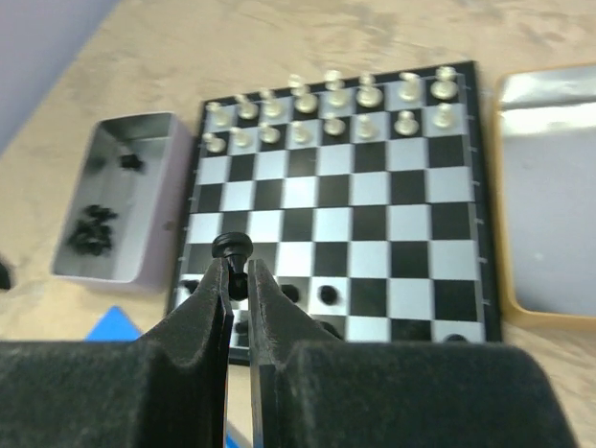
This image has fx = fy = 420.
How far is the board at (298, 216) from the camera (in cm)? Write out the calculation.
True span: about 27.5 cm
Endpoints: (181, 226), (487, 200)
Span in the image = sqrt((487 - 181)^2 + (226 - 200)^2) = 307 px
Depth = focal length * true span / span in the image = 420 * 27.5 / 307 = 37.6 cm
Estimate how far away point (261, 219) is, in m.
0.395
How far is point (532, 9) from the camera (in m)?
0.389
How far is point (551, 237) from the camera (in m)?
0.313
